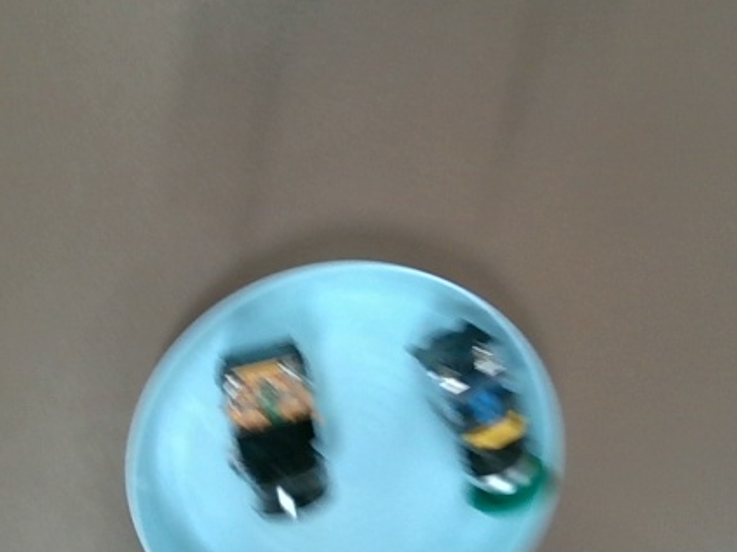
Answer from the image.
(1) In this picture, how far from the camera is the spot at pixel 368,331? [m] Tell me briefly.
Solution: 0.291 m, roughly.
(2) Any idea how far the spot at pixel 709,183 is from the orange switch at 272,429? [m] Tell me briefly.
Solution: Somewhere around 0.221 m.
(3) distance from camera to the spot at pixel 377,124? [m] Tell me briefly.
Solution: The spot at pixel 377,124 sits about 0.278 m away.
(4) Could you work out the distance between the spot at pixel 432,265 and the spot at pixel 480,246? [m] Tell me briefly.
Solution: Roughly 0.022 m in a straight line.
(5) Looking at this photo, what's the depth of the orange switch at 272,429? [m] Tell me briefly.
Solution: It's 0.260 m away.
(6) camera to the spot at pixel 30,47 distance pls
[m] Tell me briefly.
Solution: The spot at pixel 30,47 sits about 0.250 m away.
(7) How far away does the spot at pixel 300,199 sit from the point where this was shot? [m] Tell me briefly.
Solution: Approximately 0.278 m.
